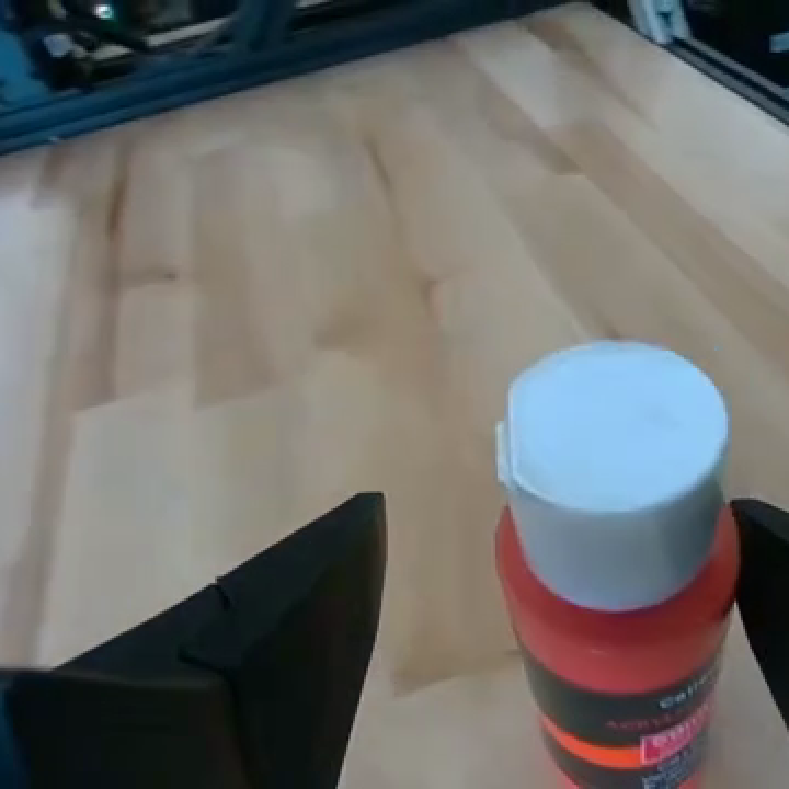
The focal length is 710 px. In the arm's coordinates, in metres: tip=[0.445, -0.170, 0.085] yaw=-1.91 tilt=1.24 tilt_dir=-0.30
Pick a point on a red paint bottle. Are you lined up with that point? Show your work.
Red paint bottle: pixel (619, 573)
Going straight down, the gripper lands at: (558, 524)
Error right in the picture: about 0.006 m
Error up in the picture: about -0.021 m
Picture right, in the arm's axes = (cos(yaw), sin(yaw)) = (cos(-1.91), sin(-1.91)) = (-0.333, -0.943)
Picture up, in the arm's axes = (-sin(yaw), cos(yaw)) = (0.943, -0.333)
Move = error right * picture right + error up * picture up = 0.006 * (-0.333, -0.943) + (-0.021) * (0.943, -0.333) = (-0.022, 0.001) m
New position = tip + move = (0.445, -0.170) + (-0.022, 0.001) = (0.423, -0.169) m
Length of the move = sqrt((-0.022)^2 + 0.001^2) = 0.022 m
Lined up (within 0.02 m)? 0.022 >= 0.02, so no
